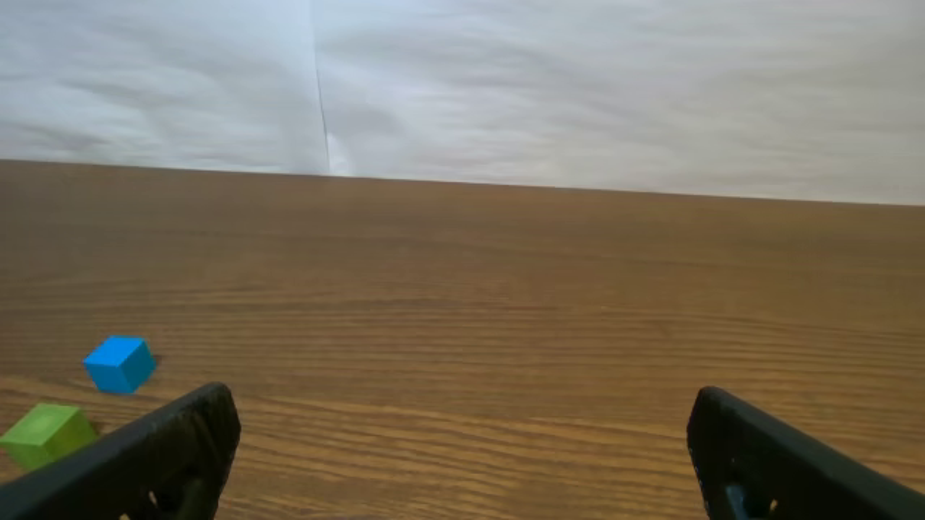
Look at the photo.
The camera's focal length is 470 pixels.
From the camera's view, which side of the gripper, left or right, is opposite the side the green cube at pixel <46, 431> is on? right
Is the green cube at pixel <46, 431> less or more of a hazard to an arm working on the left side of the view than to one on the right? more
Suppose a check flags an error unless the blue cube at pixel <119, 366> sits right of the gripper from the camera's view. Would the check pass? no
